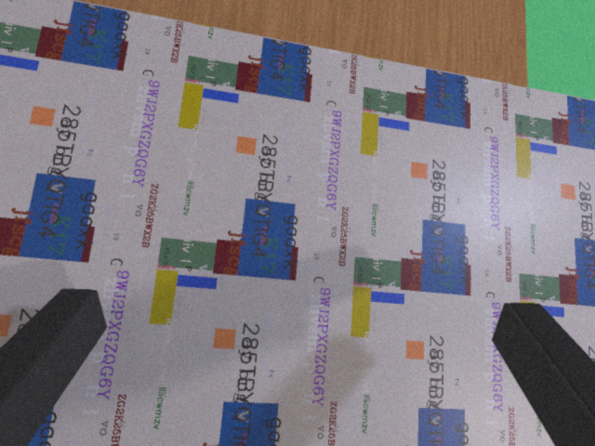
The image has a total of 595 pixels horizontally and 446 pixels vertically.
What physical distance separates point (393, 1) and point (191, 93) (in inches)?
3.78

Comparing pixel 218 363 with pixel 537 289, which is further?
pixel 537 289

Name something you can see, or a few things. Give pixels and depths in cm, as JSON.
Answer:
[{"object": "book", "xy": [283, 232], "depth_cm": 11.0}]

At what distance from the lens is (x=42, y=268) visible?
0.320 feet

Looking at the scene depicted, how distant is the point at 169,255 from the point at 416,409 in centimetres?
8.4

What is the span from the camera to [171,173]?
0.352ft

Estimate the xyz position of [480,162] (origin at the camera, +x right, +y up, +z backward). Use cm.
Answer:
(6.2, 2.1, -12.7)

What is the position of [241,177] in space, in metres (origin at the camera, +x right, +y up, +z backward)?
(-0.017, 0.014, -0.111)

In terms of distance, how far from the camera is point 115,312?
9.9 centimetres

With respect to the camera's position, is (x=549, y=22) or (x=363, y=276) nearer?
(x=363, y=276)

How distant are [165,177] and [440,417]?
0.348ft

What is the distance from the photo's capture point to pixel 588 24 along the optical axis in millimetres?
169

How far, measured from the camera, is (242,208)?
4.31 inches

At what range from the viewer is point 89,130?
0.105m

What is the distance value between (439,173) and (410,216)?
0.019 m

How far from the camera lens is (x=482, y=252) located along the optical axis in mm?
121

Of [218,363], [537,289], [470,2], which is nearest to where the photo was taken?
[218,363]

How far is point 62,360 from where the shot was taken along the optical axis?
72mm
